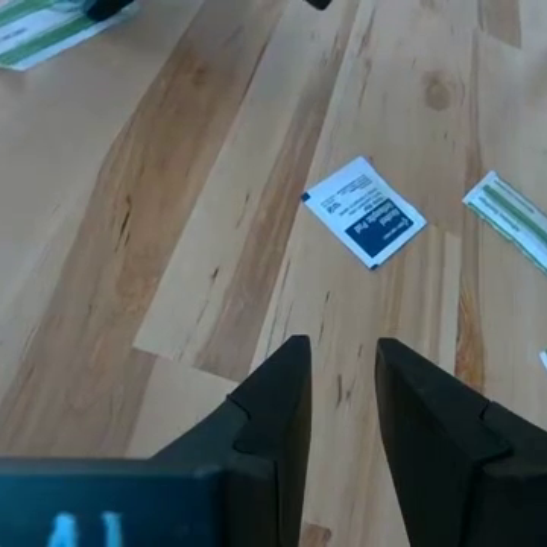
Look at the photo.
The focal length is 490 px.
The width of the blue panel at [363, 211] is 5.1 cm.
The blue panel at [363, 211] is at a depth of 24.7 cm.
